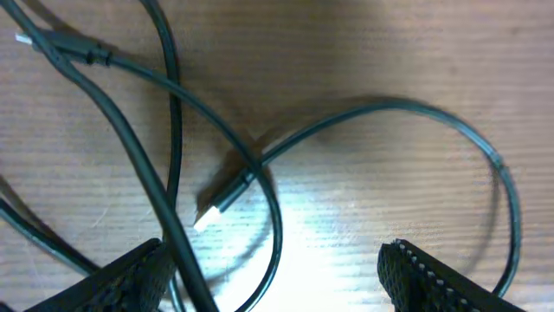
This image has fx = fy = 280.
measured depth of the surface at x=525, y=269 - 0.170 m.
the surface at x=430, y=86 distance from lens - 0.142 m.
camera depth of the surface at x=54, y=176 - 0.126 m.
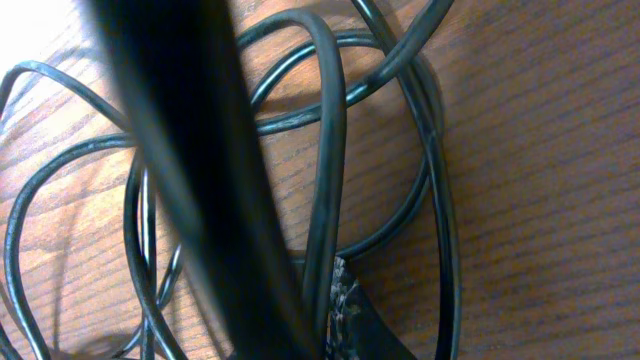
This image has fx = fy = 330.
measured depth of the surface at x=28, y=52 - 0.168 m.
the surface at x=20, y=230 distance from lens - 0.167 m.
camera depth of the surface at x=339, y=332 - 0.064 m.
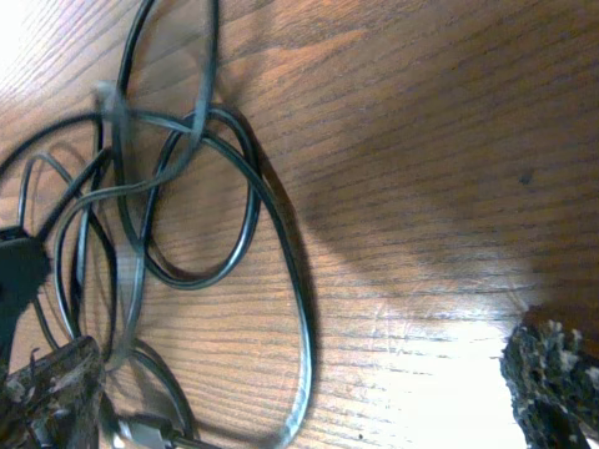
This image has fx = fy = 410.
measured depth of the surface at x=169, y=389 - 0.194 m.
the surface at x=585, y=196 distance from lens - 0.085 m.
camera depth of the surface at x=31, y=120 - 0.294 m.
